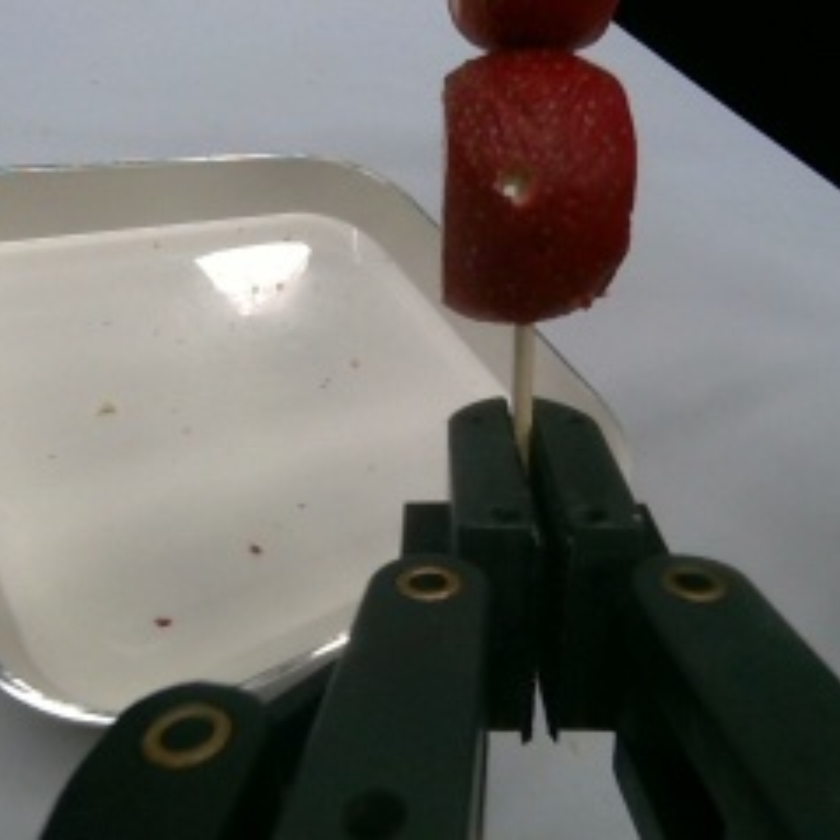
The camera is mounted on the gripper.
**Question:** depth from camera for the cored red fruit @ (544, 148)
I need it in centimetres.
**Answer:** Approximately 8.0 cm.

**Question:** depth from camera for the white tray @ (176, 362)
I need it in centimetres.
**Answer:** Approximately 18.7 cm.

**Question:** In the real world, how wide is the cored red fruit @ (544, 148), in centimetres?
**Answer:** Approximately 2.1 cm.

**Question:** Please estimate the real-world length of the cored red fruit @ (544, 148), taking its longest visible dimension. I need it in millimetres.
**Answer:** Approximately 29 mm.

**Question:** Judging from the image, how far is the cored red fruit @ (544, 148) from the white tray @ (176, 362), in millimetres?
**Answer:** Approximately 132 mm.

